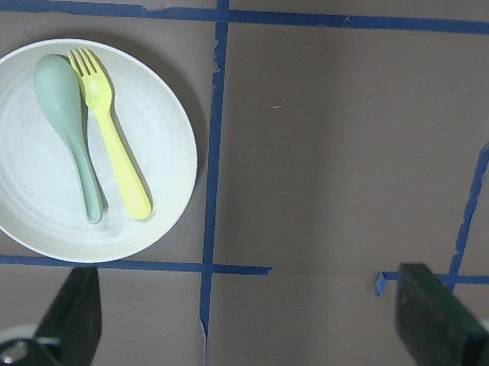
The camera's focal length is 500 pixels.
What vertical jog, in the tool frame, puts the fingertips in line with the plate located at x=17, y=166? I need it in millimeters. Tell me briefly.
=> Go 29 mm down.
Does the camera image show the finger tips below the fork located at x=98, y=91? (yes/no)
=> Yes.
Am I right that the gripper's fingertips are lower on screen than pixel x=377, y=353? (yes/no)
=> No.
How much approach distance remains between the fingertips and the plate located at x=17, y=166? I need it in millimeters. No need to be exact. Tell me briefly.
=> 282 mm along the approach axis.
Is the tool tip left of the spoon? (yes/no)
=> No.
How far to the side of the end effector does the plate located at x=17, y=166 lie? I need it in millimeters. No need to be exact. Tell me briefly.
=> About 192 mm left, I think.
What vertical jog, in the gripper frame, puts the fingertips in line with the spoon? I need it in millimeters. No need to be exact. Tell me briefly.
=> Go 41 mm up.
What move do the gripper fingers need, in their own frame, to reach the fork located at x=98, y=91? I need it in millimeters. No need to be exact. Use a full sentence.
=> The move is 111 mm left, 39 mm up and 263 mm forward.
